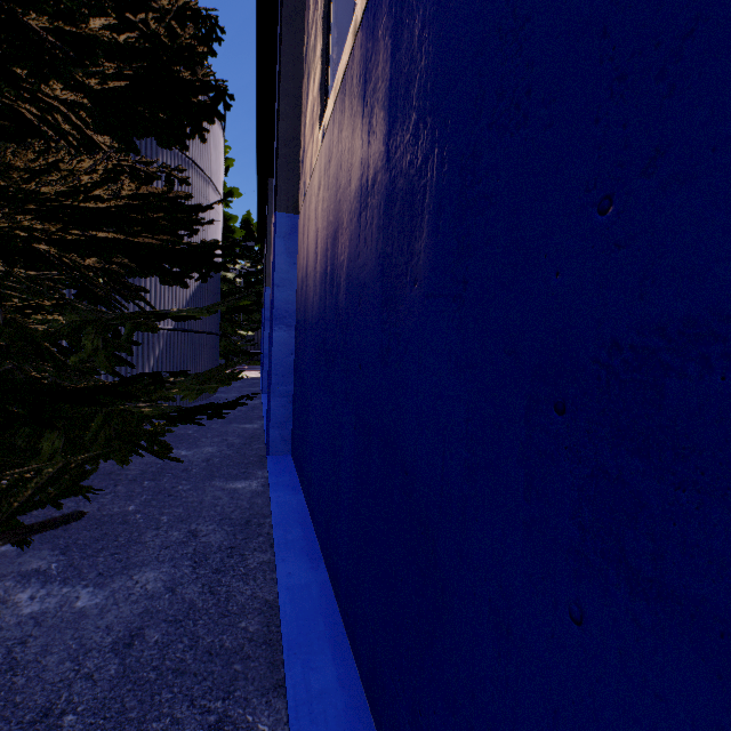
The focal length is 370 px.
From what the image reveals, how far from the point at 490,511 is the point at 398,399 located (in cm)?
89

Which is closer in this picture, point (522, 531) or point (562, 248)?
point (562, 248)

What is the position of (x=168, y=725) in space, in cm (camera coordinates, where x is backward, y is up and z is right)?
(-223, -220, -120)

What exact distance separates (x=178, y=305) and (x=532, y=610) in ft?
46.7

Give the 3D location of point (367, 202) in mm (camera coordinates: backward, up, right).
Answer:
(-2705, 1205, 13)

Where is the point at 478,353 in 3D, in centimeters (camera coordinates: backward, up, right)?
(-130, 4, 40)

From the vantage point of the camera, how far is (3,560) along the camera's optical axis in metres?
3.81

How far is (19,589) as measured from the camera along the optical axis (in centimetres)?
337

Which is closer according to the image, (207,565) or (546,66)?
(546,66)

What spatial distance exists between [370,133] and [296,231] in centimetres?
524

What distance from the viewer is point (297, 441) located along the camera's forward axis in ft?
21.9

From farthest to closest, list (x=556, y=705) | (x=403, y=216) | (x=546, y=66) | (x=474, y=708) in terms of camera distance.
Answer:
(x=403, y=216) > (x=474, y=708) > (x=546, y=66) > (x=556, y=705)

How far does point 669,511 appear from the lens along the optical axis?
69cm

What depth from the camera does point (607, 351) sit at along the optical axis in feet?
2.68

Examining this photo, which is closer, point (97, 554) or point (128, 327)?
point (128, 327)

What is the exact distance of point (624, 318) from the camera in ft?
2.57

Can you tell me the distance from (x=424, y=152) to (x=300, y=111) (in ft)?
23.8

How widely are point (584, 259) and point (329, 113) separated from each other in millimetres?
4539

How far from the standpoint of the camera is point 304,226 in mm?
6555

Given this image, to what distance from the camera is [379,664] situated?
218 centimetres

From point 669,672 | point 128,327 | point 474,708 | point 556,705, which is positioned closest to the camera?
point 669,672

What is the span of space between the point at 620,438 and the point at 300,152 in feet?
27.3

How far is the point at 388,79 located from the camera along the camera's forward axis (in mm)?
2309
